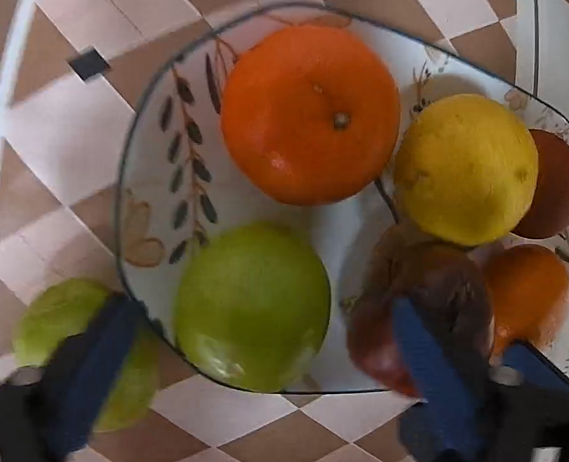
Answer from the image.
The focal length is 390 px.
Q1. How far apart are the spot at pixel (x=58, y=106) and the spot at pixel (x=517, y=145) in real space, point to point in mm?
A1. 184 mm

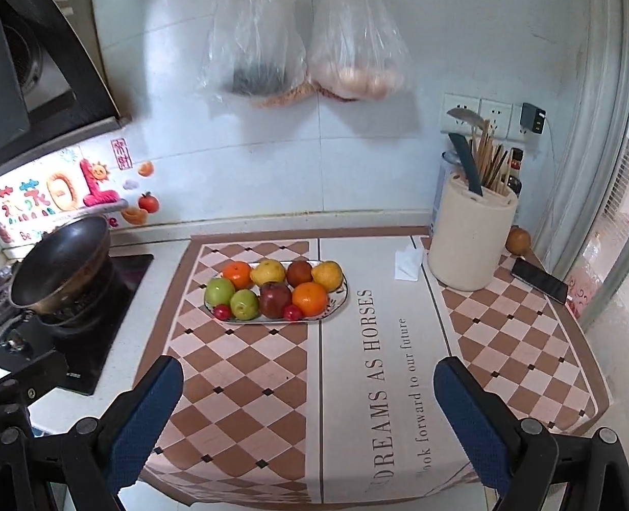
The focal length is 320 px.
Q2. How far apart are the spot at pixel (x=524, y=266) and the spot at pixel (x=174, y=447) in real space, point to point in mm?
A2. 823 mm

